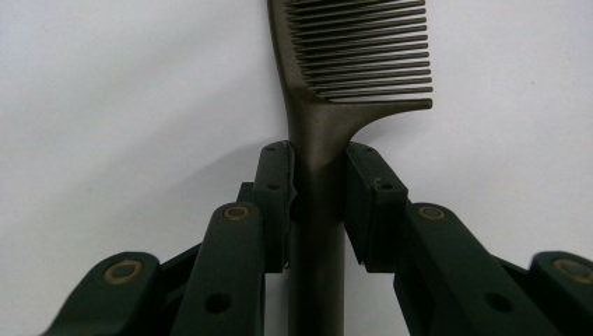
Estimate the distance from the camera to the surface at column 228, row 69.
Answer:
10.9 cm
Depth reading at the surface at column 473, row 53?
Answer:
11.4 cm
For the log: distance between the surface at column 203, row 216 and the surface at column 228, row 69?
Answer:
5.4 cm
